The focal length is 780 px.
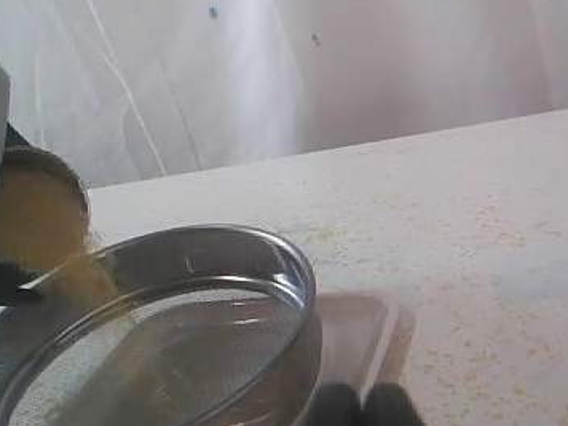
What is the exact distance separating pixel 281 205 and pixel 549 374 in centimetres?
34.1

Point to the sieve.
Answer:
(244, 364)

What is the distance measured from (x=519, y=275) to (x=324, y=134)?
0.42 meters

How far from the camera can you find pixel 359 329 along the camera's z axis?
1.587 ft

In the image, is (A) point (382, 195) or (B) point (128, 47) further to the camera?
(B) point (128, 47)

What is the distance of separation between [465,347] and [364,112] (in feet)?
1.48

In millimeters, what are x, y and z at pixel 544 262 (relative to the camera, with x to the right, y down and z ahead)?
(166, 31, 489)

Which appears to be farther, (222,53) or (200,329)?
(222,53)

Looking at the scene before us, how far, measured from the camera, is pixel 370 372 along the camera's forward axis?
0.44m

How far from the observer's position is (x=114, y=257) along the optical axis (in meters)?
0.53

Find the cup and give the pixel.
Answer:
(27, 213)

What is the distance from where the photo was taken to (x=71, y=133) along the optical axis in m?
0.98

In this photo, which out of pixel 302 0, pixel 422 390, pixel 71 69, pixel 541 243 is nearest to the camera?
pixel 422 390

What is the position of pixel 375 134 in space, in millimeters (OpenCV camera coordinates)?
(100, -85, 855)

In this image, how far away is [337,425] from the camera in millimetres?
100

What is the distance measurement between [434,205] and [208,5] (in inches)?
14.97

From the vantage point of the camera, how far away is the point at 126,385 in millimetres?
497

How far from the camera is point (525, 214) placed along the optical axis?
55.0cm

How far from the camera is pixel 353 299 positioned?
0.52m

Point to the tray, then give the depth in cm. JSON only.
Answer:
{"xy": [366, 321], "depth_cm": 48.9}
